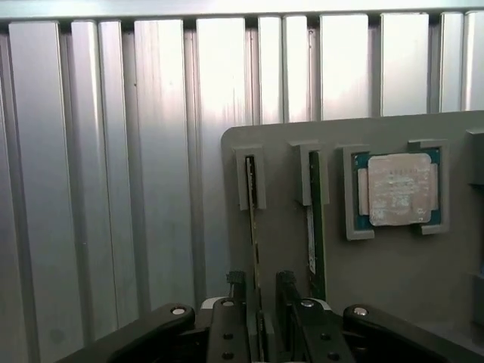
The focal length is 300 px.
width across the square silver processor	41 millimetres
